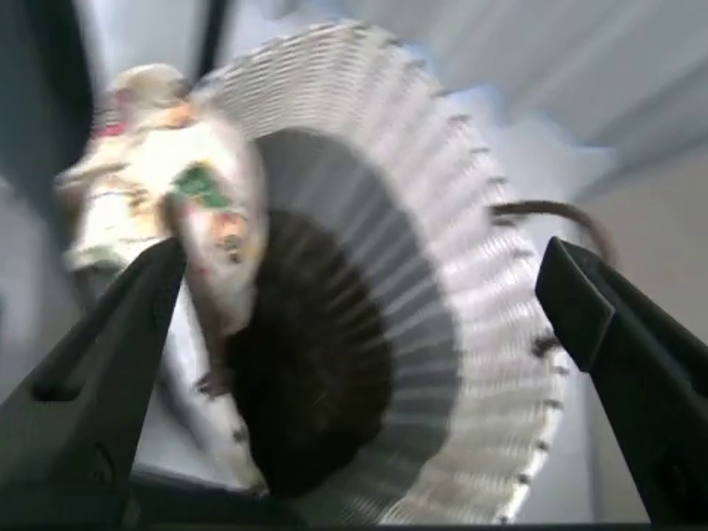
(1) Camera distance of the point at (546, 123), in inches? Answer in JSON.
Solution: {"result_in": 49.7}
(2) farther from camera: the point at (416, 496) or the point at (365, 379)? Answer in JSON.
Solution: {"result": "point at (365, 379)"}
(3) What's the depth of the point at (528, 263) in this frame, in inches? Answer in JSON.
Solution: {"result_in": 17.7}
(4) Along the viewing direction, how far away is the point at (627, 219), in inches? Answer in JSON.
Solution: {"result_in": 42.3}
